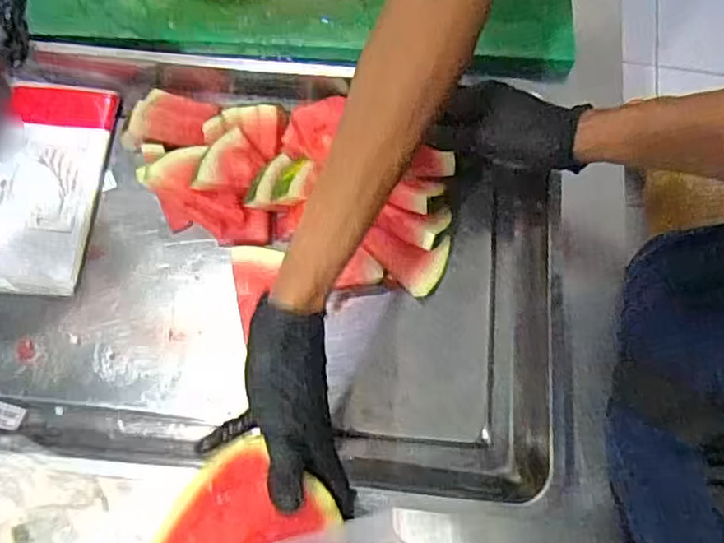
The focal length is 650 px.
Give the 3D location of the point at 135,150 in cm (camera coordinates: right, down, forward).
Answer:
(-22.6, -12.2, 64.8)

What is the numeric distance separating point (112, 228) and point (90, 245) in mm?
26

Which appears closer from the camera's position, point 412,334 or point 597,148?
point 597,148

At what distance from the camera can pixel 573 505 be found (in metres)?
0.560

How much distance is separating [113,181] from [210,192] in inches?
5.26

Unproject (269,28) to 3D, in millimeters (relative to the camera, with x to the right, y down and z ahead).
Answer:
(-100, -263, 687)

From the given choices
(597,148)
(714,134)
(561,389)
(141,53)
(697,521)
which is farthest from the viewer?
(141,53)

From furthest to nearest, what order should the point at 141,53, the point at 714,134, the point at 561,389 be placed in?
1. the point at 141,53
2. the point at 561,389
3. the point at 714,134

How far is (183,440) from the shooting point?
0.580 m

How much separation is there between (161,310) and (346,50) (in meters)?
0.325

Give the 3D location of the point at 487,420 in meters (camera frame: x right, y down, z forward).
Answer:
(0.110, 0.128, 0.581)

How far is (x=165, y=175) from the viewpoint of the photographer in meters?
0.573

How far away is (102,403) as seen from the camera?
0.593 metres

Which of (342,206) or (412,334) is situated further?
(412,334)

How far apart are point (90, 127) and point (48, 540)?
38.8cm

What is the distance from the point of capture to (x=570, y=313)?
1.976ft

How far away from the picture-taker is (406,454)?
572 mm

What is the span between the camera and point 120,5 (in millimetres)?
689

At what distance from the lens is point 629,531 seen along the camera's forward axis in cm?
47.6

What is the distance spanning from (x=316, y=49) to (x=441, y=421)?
1.312 feet

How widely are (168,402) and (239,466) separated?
0.495ft

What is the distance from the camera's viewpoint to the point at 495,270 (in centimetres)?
61.8
